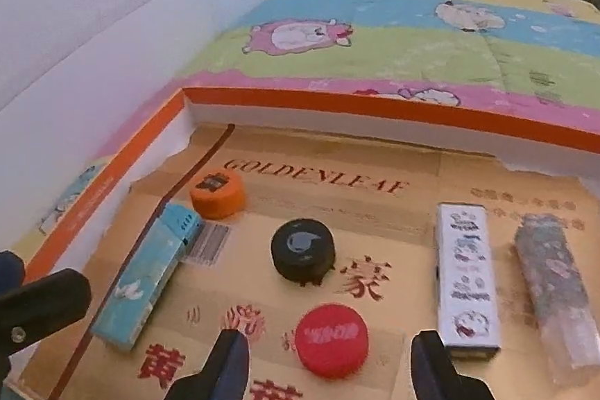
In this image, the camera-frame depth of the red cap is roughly 6 in.
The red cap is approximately 1 in in width.
